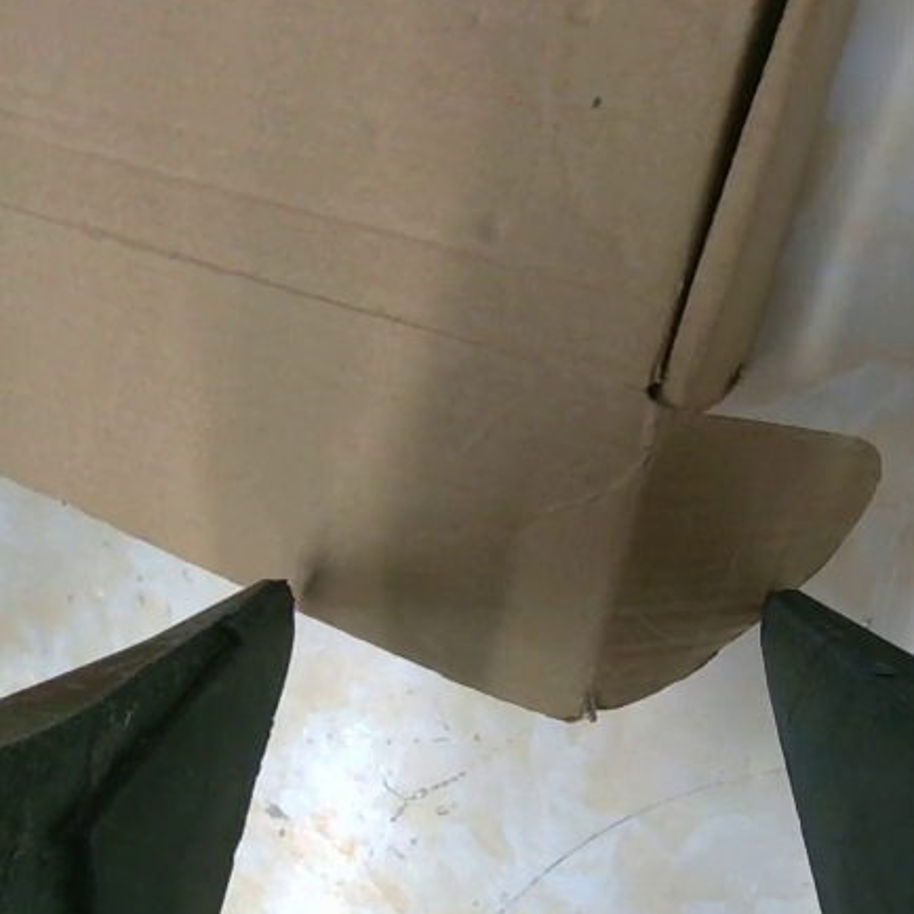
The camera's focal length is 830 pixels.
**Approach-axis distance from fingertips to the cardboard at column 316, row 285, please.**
3.3 centimetres

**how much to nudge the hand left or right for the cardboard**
3.2 centimetres left

